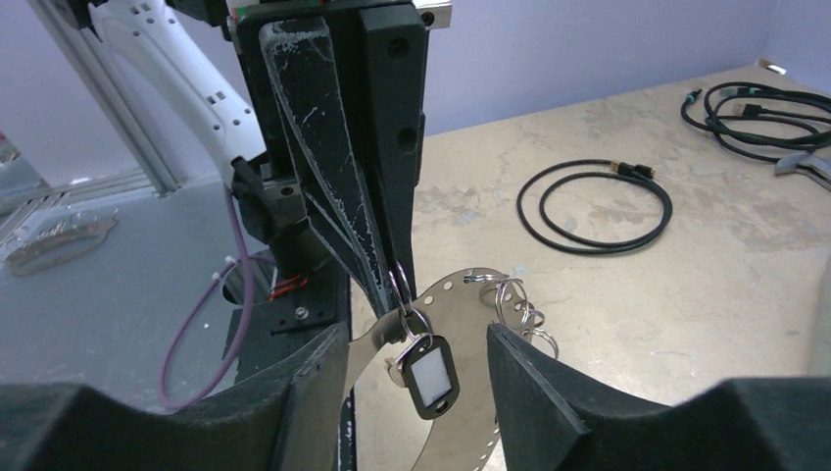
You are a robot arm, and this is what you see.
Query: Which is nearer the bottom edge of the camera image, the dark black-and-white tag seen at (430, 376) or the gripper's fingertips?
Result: the dark black-and-white tag seen at (430, 376)
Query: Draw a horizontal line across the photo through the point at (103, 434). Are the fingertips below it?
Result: no
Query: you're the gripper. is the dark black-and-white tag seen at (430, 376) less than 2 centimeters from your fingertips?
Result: no
